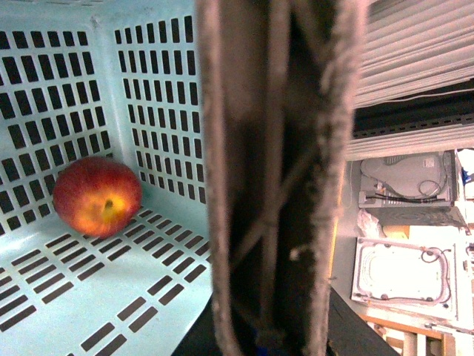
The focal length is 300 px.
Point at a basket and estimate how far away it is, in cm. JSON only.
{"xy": [99, 74], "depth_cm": 29.2}
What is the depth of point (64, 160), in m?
0.29
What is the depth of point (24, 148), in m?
0.26
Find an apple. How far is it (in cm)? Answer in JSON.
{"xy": [98, 190], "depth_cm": 26.7}
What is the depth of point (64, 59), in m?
0.27
